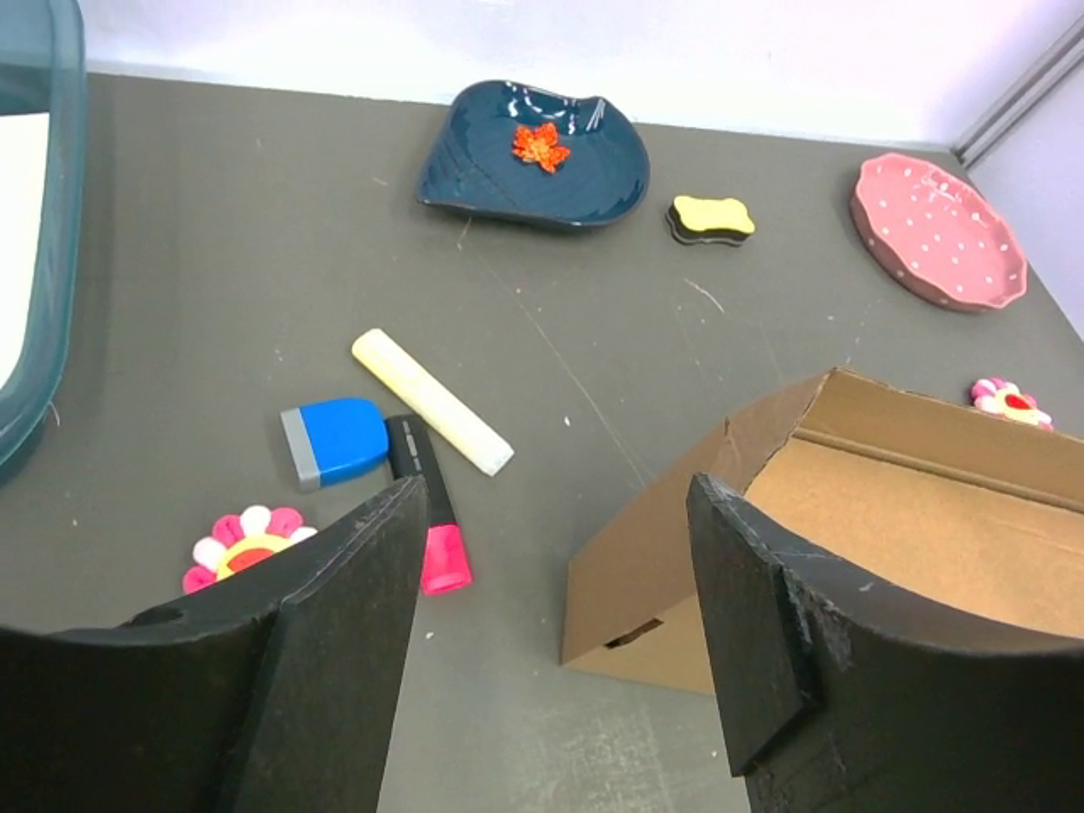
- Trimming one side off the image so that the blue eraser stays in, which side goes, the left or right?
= right
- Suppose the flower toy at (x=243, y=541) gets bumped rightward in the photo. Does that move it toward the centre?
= yes
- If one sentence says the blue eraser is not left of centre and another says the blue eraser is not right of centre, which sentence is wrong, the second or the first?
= the first
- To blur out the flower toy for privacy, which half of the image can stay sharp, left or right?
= right
